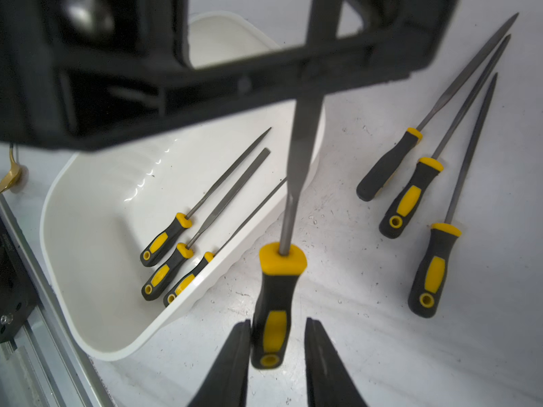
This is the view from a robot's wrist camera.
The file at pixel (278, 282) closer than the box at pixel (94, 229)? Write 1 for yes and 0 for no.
1
